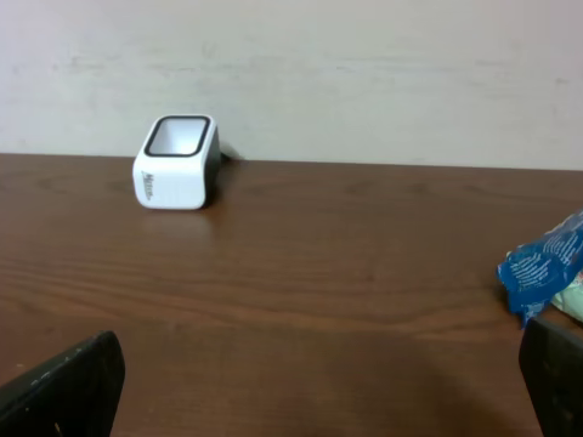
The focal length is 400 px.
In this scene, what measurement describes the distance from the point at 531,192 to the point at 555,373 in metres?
0.511

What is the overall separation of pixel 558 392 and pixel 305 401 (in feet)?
0.700

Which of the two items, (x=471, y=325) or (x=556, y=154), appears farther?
(x=556, y=154)

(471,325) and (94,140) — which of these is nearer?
(471,325)

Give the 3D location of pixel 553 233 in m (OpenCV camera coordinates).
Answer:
(0.242, 0.014, 0.350)

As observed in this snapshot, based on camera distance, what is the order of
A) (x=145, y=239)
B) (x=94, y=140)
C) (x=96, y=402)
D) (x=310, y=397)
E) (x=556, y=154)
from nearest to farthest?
(x=96, y=402)
(x=310, y=397)
(x=145, y=239)
(x=556, y=154)
(x=94, y=140)

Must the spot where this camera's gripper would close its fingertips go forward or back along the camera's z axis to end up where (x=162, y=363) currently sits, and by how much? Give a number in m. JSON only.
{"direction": "forward", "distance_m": 0.206}

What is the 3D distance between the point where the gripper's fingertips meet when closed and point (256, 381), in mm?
208

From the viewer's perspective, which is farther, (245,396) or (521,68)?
(521,68)

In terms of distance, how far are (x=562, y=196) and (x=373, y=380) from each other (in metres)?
0.398

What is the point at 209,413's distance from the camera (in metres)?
0.264

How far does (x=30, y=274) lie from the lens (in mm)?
398

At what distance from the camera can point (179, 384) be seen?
28.4 cm

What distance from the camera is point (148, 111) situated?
1.965 feet

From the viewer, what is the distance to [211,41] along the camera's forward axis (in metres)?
0.536

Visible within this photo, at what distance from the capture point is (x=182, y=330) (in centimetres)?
32.7

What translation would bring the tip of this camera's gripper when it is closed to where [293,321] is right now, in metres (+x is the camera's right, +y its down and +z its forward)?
(-0.003, 0.052, 0.238)

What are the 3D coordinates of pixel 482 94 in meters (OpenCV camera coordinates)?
(0.264, -0.172, 0.527)

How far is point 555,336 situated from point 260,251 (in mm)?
350

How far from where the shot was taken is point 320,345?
1.012 ft

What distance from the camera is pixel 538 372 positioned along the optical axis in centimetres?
8.5

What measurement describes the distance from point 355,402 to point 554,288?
18.5 centimetres

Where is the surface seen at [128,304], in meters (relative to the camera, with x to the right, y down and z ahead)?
(-0.144, 0.076, 0.357)

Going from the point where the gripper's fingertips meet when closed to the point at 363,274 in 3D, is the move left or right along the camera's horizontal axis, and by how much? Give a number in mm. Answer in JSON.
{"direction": "right", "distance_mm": 65}

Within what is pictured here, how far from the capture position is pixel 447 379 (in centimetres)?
27.7

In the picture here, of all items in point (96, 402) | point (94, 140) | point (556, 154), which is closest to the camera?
point (96, 402)

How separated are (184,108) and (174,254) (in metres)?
0.265
